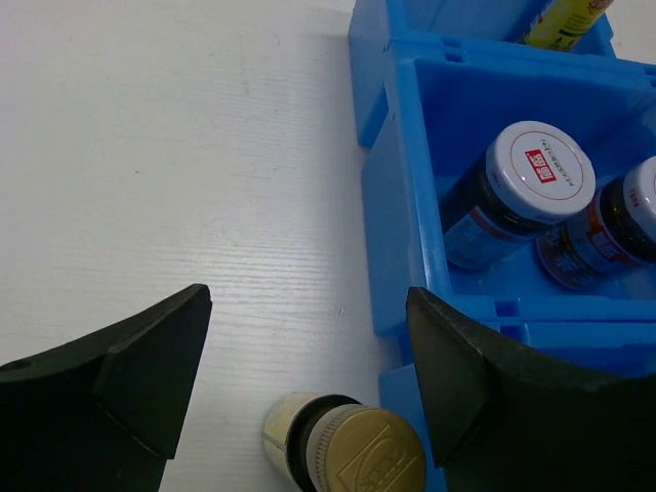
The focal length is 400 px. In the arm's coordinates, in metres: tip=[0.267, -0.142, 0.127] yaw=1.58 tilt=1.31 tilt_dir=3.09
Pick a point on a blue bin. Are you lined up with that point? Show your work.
Blue bin: pixel (620, 349)
Going straight down, the gripper lands at: (270, 350)
Gap right in the image ≈ 0.146 m
Gap up in the image ≈ -0.012 m
Image right, in the arm's axes = (cos(yaw), sin(yaw)) = (cos(1.58), sin(1.58)) = (-0.009, 1.000)
Image up, in the arm's axes = (-sin(yaw), cos(yaw)) = (-1.000, -0.009)
Move = gap right × image right + gap up × image up = 0.146 × (-0.009, 1.000) + (-0.012) × (-1.000, -0.009) = (0.011, 0.146) m
Target = tip + move = (0.267, -0.142) + (0.011, 0.146) = (0.278, 0.004) m
Distance to move = √(0.011² + 0.146²) = 0.146 m
Lined up (within 0.02 m)? 0.146 ≥ 0.02, so no
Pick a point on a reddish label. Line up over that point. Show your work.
Reddish label: pixel (545, 174)
Going straight down, the gripper lands at: (270, 350)
Gap right in the image ≈ 0.133 m
Gap up in the image ≈ 0.081 m
Image right, in the arm's axes = (cos(yaw), sin(yaw)) = (cos(1.58), sin(1.58)) = (-0.009, 1.000)
Image up, in the arm's axes = (-sin(yaw), cos(yaw)) = (-1.000, -0.009)
Move = gap right × image right + gap up × image up = 0.133 × (-0.009, 1.000) + 0.081 × (-1.000, -0.009) = (-0.082, 0.132) m
Target = tip + move = (0.267, -0.142) + (-0.082, 0.132) = (0.185, -0.010) m
Distance to move = √((-0.082)² + 0.132²) = 0.155 m
Lined up already (within 0.02 m)? 0.155 ≥ 0.02, so no
